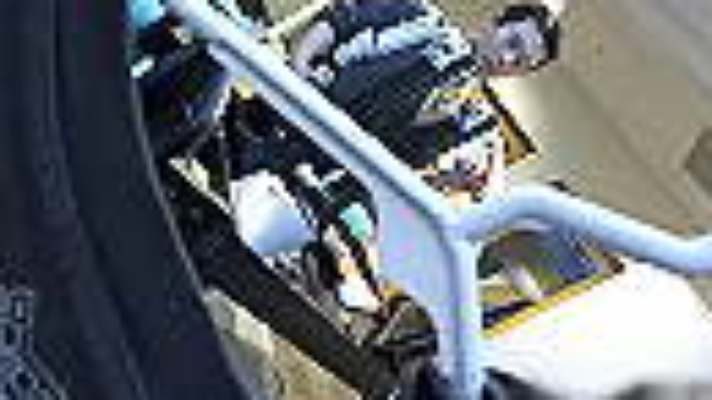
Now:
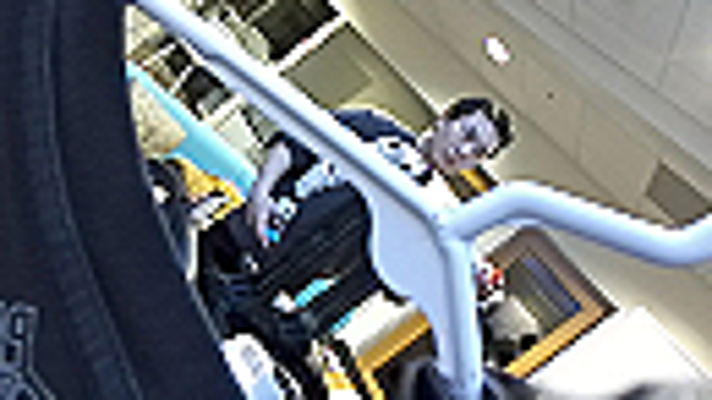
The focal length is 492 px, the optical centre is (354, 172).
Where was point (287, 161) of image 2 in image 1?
[330, 36]
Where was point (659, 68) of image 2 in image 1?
out of view
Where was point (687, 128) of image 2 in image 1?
out of view
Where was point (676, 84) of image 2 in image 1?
out of view
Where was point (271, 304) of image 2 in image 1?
[295, 177]
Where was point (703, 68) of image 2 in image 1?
out of view
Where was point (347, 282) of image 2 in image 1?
hidden
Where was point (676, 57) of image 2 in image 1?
out of view
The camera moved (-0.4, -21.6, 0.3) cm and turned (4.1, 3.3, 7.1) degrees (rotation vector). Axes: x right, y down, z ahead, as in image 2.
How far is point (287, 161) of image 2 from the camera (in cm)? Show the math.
Match in image 1: (330, 36)
Lens distortion: small
Without the rotation = (330, 36) rotated by (-4.1, -3.3, -7.1) degrees = (288, 78)
Disparity in y = 78 - 161 = -83 px
Pixels from centre = 78 - 172 = -94 px
Depth = (focal length * move down - pixels from centre * move ahead) / disparity = (492 * (-21.6) - (-94) * 0.3) / (-83) = (-10627.2 - (-28.2)) / (-83) = -10599 / (-83) = 127.7 cm
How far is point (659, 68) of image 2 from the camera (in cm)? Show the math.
Match in image 1: out of view, so can't triangulate
Depth by eye ~ 250.2 cm
